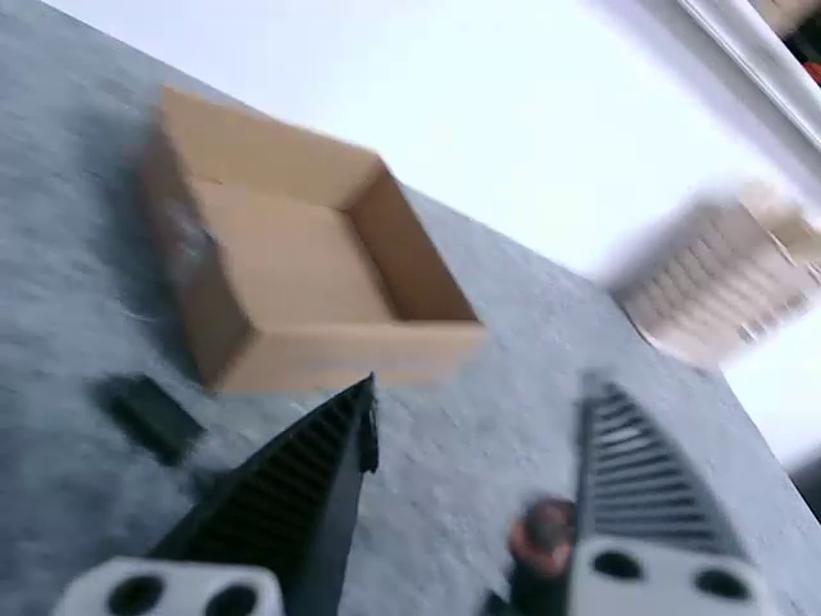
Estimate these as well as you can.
> Quick check: the loose sleeve wider than 3 cm? Reply YES or NO.
NO.
